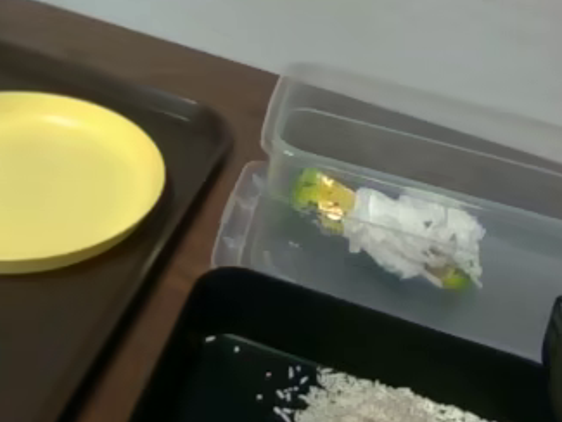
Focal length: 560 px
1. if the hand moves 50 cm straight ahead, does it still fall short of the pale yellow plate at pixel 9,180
no
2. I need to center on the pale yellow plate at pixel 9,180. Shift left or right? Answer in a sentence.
To reach the pale yellow plate at pixel 9,180, the hand has to go left.
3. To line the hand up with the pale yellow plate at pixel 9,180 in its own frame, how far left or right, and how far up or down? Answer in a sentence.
Aligning the claw with the pale yellow plate at pixel 9,180 in the end effector's frame takes 16.5 cm to the left and 10.5 cm down.
